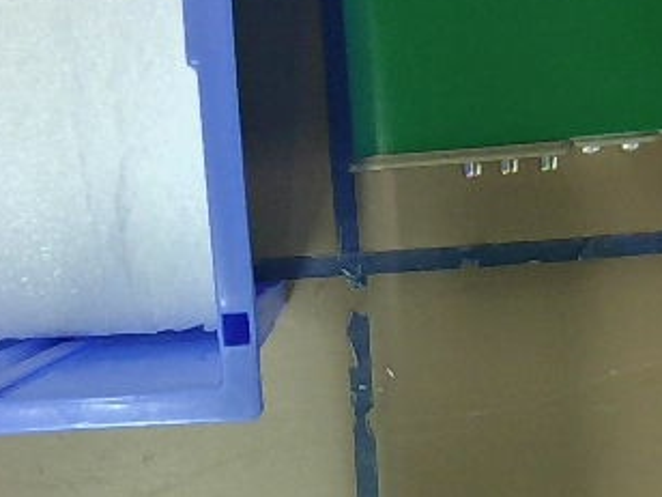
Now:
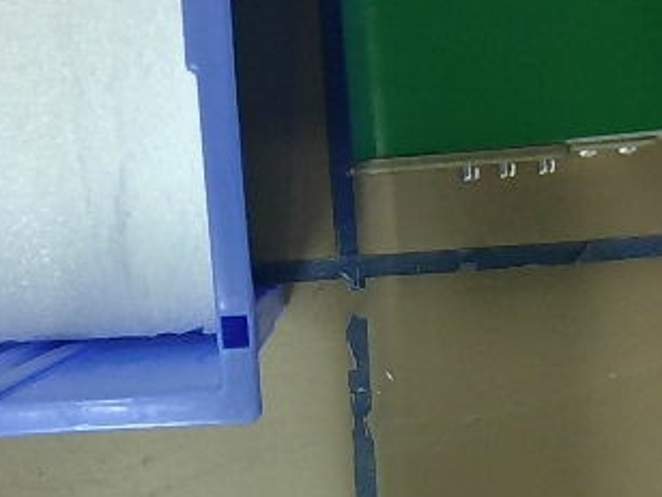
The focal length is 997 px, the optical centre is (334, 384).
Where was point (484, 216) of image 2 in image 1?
[486, 212]
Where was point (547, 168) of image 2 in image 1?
[549, 165]
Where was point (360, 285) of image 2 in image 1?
[361, 282]
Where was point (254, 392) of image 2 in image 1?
[255, 389]
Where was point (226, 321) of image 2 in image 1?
[227, 318]
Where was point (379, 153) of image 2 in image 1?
[381, 149]
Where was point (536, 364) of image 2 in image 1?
[538, 361]
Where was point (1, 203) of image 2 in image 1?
[0, 199]
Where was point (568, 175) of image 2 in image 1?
[571, 171]
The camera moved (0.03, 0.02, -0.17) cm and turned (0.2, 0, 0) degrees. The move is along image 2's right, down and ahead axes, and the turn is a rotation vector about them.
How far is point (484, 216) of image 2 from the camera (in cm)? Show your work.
Same point in image 1: (486, 212)
Lens distortion: small
Without the rotation = (486, 212) rotated by (-0.2, 0, 0) degrees = (486, 216)
Shift in x = 486 − 484 = 2 px, too small to triangulate
Depth by eye ≈ 44.5 cm
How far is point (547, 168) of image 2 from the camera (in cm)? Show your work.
Same point in image 1: (549, 165)
Lens distortion: small
Without the rotation = (549, 165) rotated by (-0.2, 0, 0) degrees = (549, 169)
Shift in x = 549 − 547 = 2 px, too small to triangulate
Depth by eye ≈ 43.6 cm
